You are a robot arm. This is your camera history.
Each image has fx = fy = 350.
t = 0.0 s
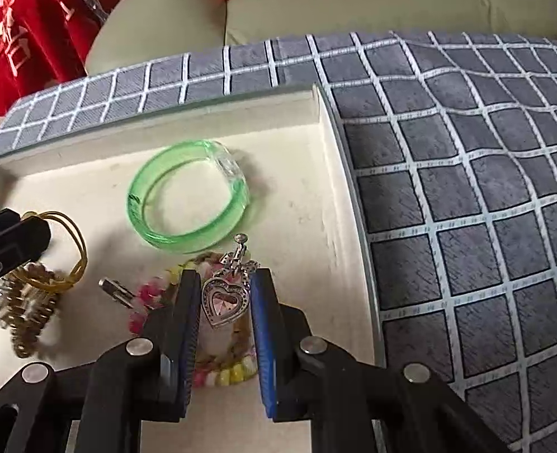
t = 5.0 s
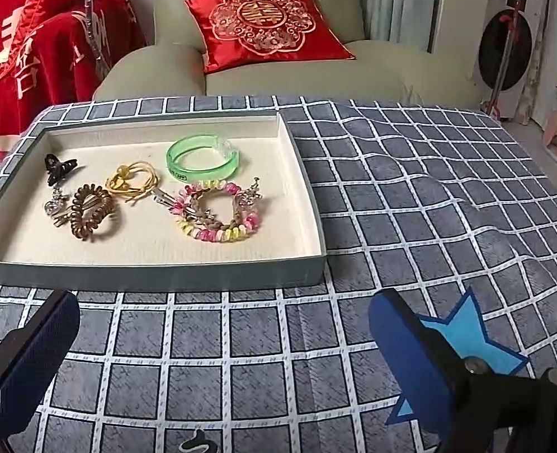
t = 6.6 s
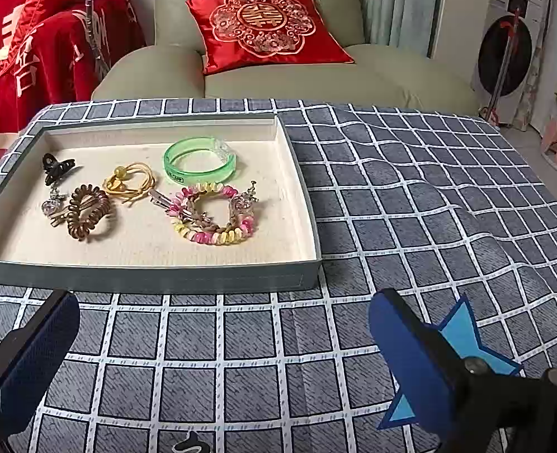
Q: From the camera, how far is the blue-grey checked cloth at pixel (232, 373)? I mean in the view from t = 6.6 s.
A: It's about 206 millimeters away.
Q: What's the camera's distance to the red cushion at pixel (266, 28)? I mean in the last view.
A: The depth is 836 millimeters.
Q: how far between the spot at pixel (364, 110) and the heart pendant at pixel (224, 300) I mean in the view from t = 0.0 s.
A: 167 millimeters
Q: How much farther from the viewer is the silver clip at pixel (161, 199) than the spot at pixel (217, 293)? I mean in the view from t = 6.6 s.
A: Around 46 millimeters, I think.
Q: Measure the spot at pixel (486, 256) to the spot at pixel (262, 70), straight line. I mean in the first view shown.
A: Somewhere around 220 millimeters.
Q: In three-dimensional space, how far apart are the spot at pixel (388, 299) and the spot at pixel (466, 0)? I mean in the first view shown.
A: My estimate is 583 millimeters.
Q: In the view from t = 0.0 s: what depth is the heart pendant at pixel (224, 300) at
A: That's 131 millimeters.
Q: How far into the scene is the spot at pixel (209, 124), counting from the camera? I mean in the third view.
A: 370 millimeters.
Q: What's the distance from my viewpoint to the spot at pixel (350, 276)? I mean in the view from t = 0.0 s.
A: Its depth is about 168 millimeters.
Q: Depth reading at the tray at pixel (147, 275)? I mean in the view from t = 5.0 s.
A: Approximately 220 millimeters.
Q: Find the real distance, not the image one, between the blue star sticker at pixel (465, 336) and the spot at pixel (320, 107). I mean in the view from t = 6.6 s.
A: About 350 millimeters apart.
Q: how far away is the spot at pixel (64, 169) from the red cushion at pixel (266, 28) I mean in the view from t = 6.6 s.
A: Straight line: 741 millimeters.
